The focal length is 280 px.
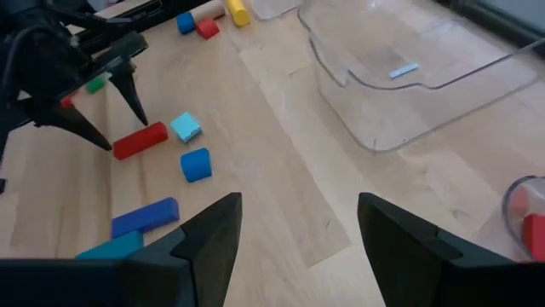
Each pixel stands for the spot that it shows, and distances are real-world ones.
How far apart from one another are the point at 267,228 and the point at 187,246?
8.96 inches

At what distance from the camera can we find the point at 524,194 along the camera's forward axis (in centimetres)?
24.8

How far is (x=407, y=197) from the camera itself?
0.27m

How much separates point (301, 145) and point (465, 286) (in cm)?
28.0

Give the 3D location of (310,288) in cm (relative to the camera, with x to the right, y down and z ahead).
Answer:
(3.1, 11.9, 24.6)

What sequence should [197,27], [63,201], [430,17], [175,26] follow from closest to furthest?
1. [63,201]
2. [430,17]
3. [197,27]
4. [175,26]

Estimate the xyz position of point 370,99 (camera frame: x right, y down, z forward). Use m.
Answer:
(0.118, -0.070, 0.345)

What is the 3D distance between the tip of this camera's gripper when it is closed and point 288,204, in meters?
0.19

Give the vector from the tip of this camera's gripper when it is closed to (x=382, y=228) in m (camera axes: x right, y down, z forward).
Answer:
(0.023, 0.004, -0.023)

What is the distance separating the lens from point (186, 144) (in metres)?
0.37

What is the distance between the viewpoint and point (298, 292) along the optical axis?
0.25 metres

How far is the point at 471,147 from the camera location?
0.928 feet

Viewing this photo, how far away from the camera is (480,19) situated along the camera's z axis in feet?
1.20

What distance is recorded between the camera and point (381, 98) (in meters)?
0.34

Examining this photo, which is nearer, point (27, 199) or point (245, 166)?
point (245, 166)

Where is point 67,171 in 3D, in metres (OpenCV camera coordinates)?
(-0.300, 0.023, 0.395)

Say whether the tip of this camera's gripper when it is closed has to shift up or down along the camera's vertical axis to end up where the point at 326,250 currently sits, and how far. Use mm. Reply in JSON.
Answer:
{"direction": "down", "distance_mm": 71}

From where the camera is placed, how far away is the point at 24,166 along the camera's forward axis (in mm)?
422

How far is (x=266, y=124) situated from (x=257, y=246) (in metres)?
0.16

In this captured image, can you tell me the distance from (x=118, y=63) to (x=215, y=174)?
16.9cm

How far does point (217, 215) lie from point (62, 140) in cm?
48.1

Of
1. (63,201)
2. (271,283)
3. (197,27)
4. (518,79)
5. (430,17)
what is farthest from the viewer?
(197,27)

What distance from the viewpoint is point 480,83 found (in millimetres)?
321

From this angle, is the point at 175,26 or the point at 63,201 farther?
the point at 175,26

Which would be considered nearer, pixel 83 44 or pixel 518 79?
pixel 518 79

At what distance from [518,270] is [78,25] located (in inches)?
27.00

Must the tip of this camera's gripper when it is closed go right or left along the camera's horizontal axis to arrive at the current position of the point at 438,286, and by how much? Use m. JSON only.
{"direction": "right", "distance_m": 0.026}
